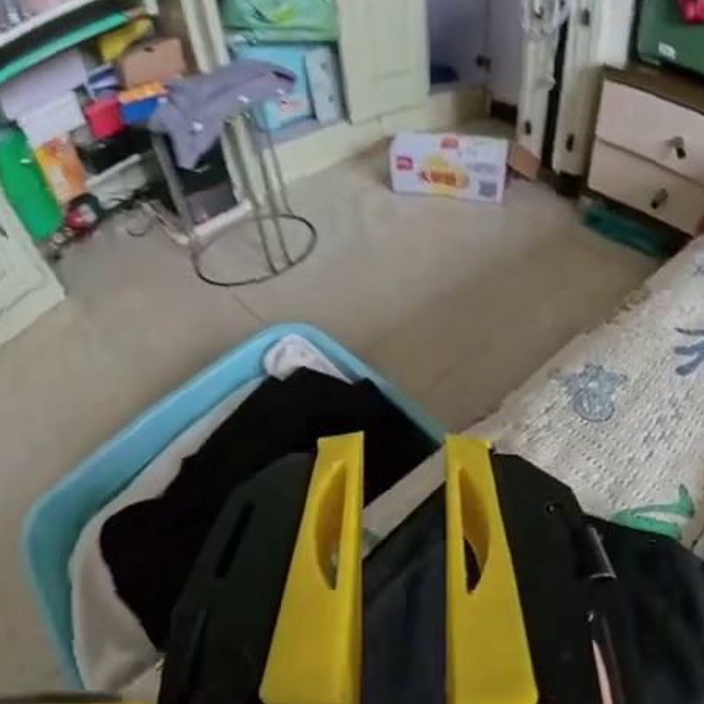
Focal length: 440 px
Input: Is the separation between pixel (222, 664) and the camera under 13 centimetres?
Output: Yes.
Input: How far into the scene is pixel (311, 642), counting from the camera? Give it in cm. Roughly is fine. Number only.
Output: 6
Input: Find the distance between pixel (476, 615) and the camera. Give it in cm. Roughly is fine. Number only.
Output: 6
Input: What's the depth of pixel (534, 686) in this frame? Give it in cm. Roughly is fine. Number only.
Output: 5
Input: Can you measure pixel (534, 686) to pixel (222, 664)? Give it in cm. Roughly is fine. Number only.
Output: 5
Input: So how far away from us is pixel (275, 597) in this picture? Give it in cm. Roughly is fine. Number only.
Output: 7
Input: Length of the straight line joining pixel (275, 597) and pixel (252, 653)? Give it in cm. Roughly is fine. Number only.
Output: 1
Input: Pixel (323, 684) — depth? Give it in cm. Roughly is fine. Number only.
Output: 5
